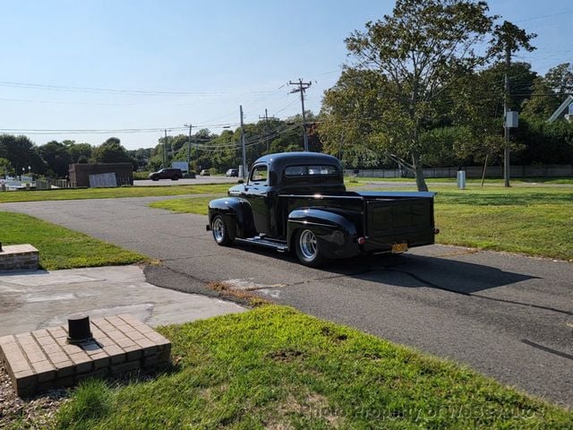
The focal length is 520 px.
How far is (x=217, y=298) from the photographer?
6.53 metres

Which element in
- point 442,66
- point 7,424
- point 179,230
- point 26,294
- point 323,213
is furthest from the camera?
point 442,66

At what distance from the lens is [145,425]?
3137mm

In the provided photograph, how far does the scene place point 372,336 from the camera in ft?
15.7

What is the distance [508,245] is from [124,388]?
8.35 meters

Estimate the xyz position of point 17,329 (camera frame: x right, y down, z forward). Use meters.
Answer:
(-2.74, 1.16, 5.25)

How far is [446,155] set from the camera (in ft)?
81.0

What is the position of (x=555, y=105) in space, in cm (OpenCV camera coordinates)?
(3426, -1397, 6575)

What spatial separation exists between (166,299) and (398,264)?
13.0 feet

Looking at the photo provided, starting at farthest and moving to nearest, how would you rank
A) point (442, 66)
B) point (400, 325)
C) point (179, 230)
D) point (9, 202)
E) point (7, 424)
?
1. point (9, 202)
2. point (442, 66)
3. point (179, 230)
4. point (400, 325)
5. point (7, 424)

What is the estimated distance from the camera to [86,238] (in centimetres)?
1209

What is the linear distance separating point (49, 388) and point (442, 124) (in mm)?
50204

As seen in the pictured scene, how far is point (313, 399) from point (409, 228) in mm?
5234

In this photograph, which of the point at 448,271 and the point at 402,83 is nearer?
the point at 448,271

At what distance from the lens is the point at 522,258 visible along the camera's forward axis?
9.00 metres

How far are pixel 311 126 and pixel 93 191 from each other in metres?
40.5

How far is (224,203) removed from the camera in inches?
432

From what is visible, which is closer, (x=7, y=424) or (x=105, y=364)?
(x=7, y=424)

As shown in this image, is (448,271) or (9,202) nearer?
(448,271)

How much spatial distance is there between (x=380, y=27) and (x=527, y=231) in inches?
529

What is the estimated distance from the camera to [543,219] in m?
12.1

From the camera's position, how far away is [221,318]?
5434 millimetres

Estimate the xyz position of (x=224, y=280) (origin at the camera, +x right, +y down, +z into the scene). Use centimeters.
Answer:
(-92, 98, 765)
